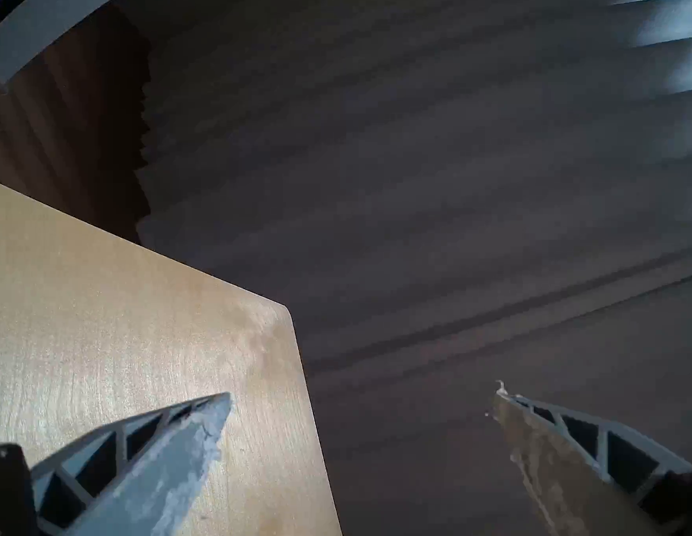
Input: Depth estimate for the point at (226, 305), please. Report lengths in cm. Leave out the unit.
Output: 40.2
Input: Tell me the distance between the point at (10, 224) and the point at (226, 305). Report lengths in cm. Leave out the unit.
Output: 22.4
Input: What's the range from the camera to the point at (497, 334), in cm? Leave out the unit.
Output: 97.2
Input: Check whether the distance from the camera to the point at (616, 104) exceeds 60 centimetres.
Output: yes
